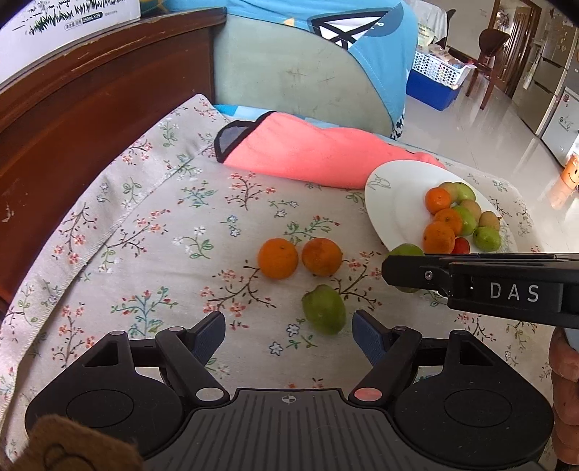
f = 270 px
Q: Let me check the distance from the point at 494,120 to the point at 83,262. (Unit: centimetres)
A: 261.6
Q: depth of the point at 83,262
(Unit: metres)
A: 0.196
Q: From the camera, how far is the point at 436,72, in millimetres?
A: 1206
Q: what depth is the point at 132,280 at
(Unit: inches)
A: 7.8
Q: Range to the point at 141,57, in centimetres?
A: 21.6
